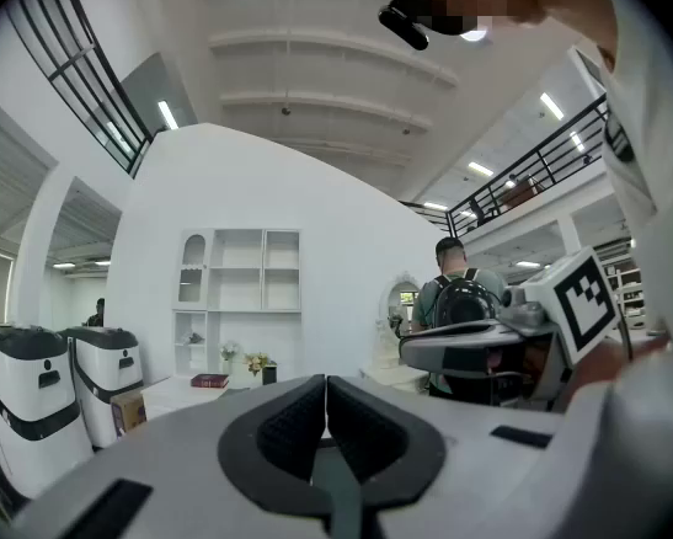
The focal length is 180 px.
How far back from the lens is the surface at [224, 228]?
1.31 meters
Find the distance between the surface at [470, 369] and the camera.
0.12 meters
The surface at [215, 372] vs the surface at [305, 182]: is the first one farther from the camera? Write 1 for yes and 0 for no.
0
